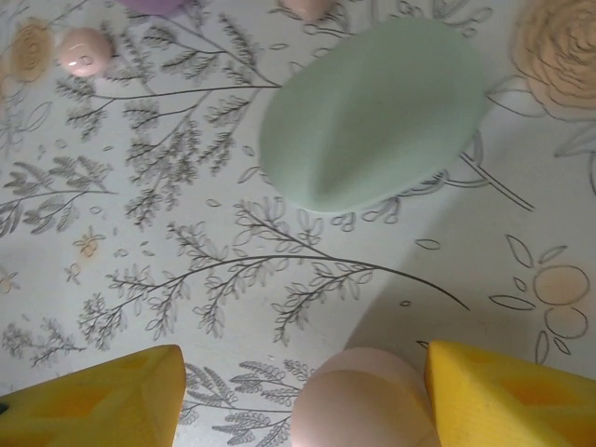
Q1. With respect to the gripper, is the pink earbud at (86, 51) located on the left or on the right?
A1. Left.

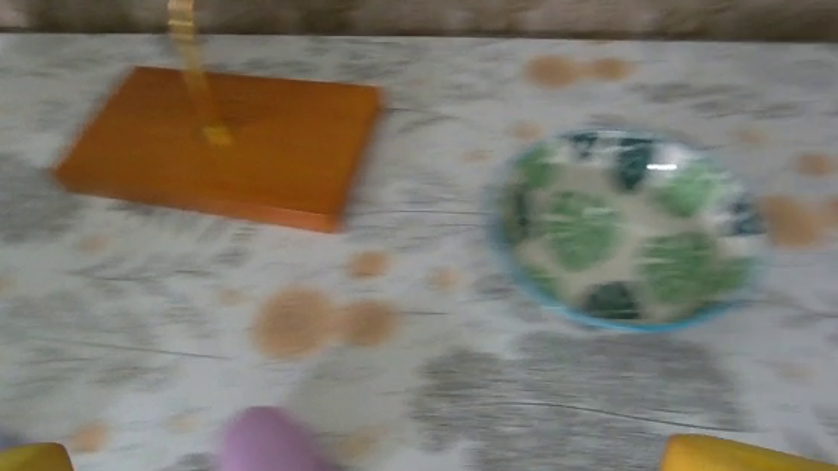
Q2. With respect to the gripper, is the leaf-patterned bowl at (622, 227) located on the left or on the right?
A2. Right.

